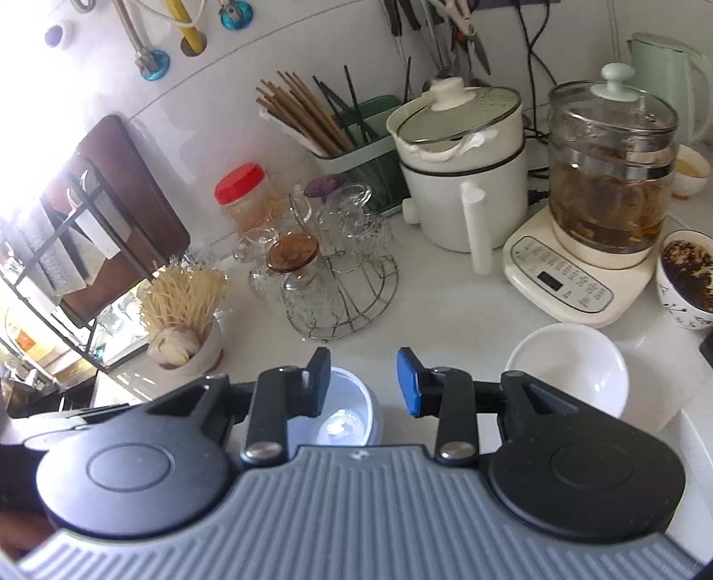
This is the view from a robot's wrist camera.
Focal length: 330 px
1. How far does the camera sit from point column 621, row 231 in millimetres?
258
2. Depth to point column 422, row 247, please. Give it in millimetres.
472
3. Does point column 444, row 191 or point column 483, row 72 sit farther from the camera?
point column 483, row 72
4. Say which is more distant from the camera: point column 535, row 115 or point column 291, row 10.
point column 535, row 115
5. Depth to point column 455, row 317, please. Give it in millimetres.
373
